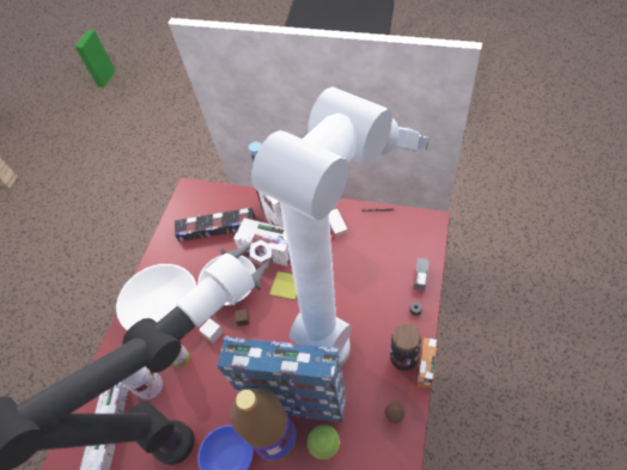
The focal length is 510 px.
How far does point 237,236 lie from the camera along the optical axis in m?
1.278

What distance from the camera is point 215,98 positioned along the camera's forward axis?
154.5 cm

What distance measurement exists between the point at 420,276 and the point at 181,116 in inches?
69.44

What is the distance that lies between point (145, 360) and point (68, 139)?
2055 millimetres

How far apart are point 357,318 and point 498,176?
1265mm

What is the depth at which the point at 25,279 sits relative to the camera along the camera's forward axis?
2.106m

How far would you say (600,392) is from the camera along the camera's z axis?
5.283 ft

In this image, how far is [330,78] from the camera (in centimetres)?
137.3

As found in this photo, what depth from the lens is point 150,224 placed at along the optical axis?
7.212 feet

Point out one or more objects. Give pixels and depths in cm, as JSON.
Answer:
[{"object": "bowl", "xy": [153, 293], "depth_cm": 129.4}, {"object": "jar", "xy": [405, 347], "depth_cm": 101.4}, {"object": "box", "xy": [267, 235], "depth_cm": 127.1}]

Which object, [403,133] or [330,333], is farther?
[330,333]

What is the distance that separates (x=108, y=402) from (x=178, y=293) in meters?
0.294

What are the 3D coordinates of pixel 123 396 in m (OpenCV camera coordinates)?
(-0.416, 0.357, 1.142)

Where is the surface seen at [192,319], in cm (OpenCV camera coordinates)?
(-20.4, 14.4, 86.9)

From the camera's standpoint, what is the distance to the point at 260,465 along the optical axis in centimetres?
104.3

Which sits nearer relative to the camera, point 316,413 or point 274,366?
point 274,366

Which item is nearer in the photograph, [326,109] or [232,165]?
[326,109]

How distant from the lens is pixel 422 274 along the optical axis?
1.210 m
